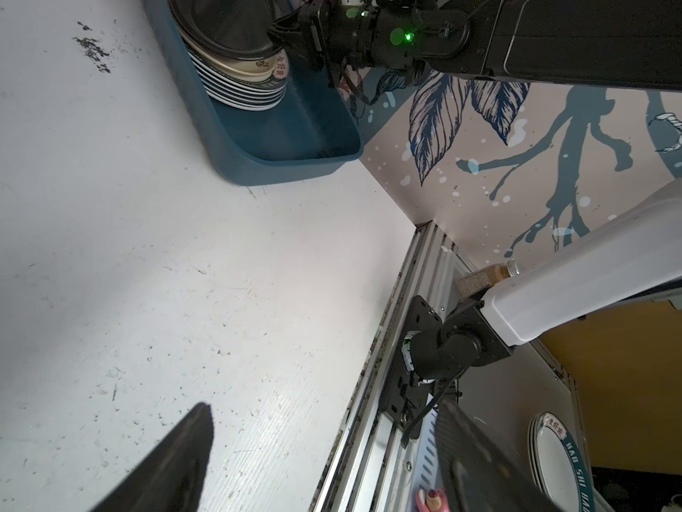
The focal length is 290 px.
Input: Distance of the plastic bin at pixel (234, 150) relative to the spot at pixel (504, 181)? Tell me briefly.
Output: Best guess: 485 mm.
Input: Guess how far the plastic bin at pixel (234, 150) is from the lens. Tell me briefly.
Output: Looks like 299 mm.
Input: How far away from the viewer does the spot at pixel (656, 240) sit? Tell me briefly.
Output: Estimated at 235 mm.
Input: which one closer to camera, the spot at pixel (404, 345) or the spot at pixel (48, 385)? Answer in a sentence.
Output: The spot at pixel (48, 385) is nearer.
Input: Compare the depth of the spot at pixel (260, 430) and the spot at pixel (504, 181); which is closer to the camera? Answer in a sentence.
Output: That's the spot at pixel (260, 430).
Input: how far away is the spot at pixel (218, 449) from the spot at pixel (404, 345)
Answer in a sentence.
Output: That's roughly 272 mm.
